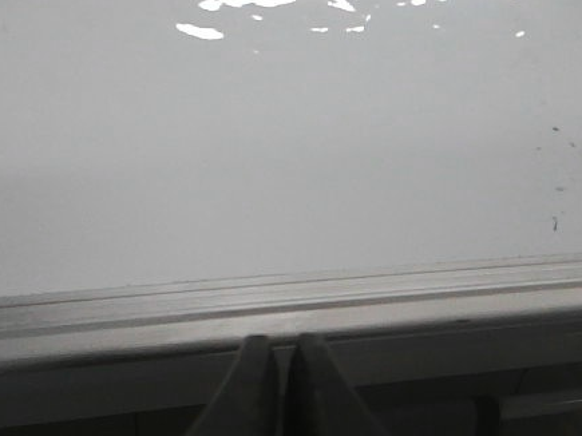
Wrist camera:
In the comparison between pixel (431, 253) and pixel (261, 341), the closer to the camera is pixel (261, 341).
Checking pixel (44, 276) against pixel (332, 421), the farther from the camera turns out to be pixel (44, 276).
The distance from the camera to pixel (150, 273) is 6.9 inches.
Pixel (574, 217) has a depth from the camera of 8.2 inches.
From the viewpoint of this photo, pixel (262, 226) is 7.4 inches away.
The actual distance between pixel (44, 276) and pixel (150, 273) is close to 1.0 inches.
